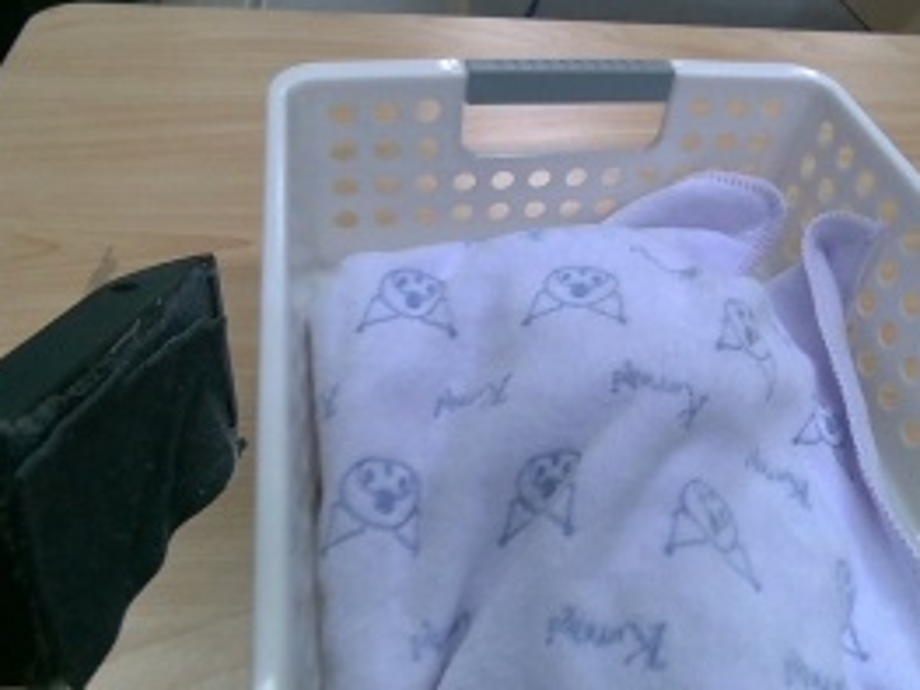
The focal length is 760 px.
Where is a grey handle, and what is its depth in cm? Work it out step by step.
Pixel: (505, 82)
Opposite edges: (466, 82), (669, 82)
Apparent span = 669 - 466 = 203 px
Physical span ≈ 7.6 cm
Depth = focal length · physical span / apparent span = 760 · 7.6 / 203 = 28.5 cm
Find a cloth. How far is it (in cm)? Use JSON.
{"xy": [606, 523], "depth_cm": 18.0}
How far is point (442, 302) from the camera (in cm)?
22.2
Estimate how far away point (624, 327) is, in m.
0.203
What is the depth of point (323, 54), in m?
0.413
